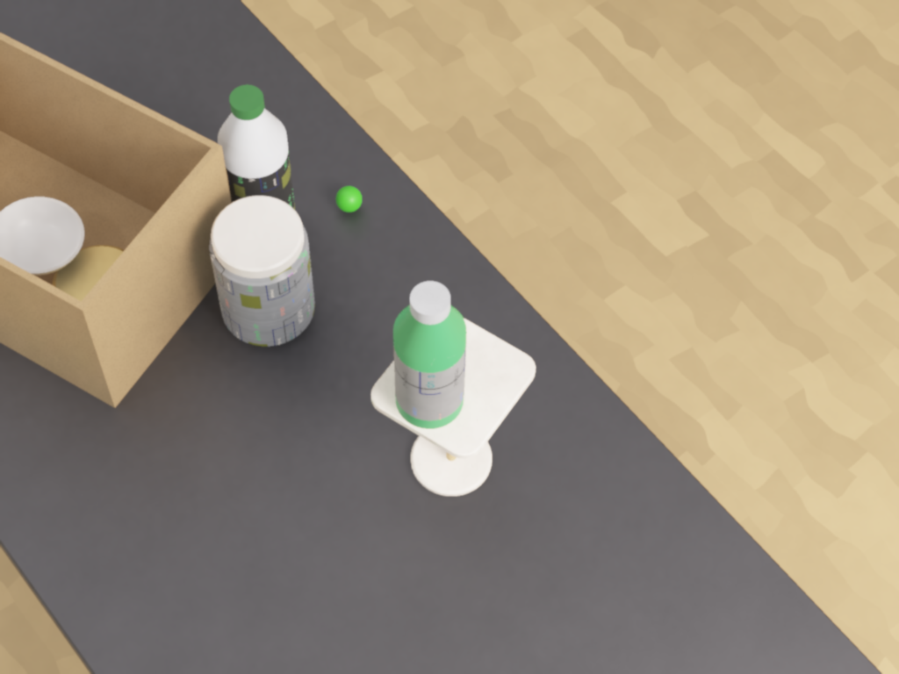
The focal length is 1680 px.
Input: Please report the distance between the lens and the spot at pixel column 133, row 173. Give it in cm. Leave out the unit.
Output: 161
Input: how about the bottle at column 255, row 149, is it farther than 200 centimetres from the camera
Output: no
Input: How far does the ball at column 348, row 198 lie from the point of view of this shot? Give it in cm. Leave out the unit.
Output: 164
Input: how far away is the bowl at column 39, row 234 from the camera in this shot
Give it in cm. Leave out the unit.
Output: 159
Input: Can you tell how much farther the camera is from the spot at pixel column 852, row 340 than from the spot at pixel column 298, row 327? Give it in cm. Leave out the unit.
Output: 84
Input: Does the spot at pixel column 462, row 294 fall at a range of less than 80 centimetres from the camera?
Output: no
